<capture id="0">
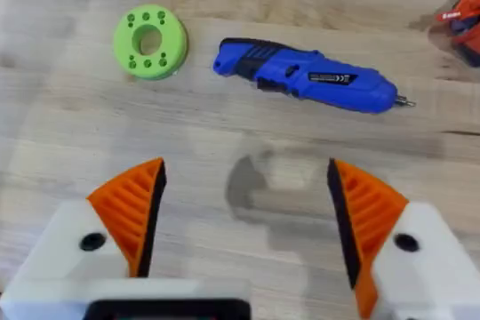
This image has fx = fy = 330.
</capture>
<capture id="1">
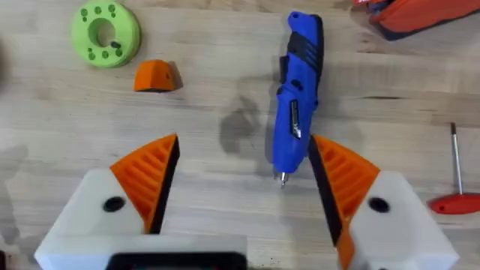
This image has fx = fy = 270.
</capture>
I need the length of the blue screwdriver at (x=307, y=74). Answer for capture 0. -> 8.7 in
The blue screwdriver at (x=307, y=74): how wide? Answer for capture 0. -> 2.0 in
